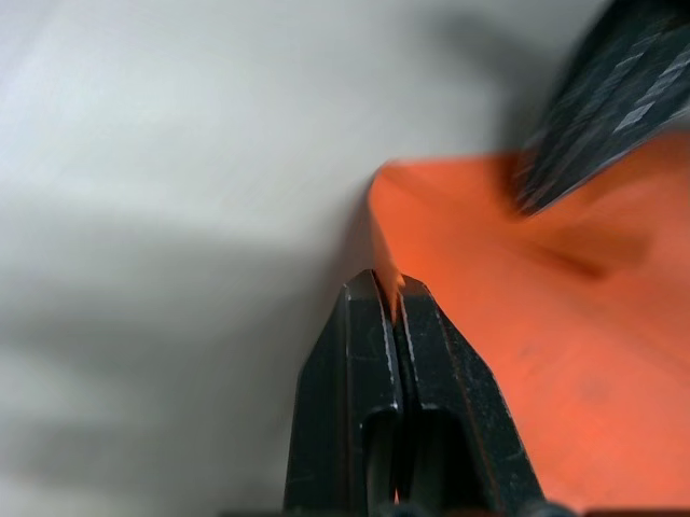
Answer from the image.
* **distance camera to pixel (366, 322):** 6.9 cm
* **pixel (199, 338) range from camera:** 10.0 cm
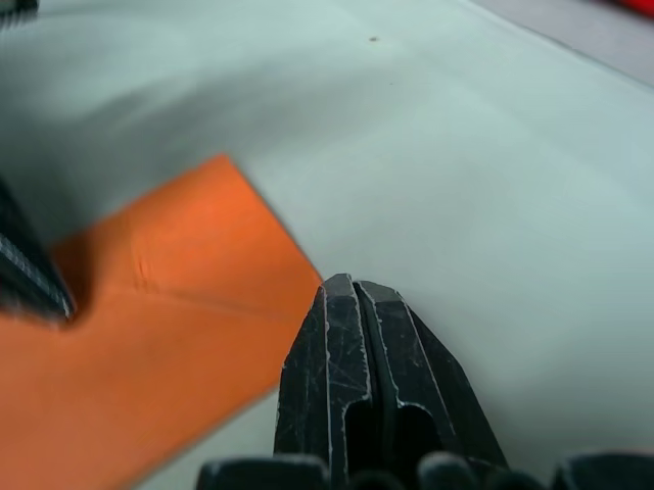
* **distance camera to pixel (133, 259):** 11.4 cm
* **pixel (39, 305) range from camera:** 10.2 cm
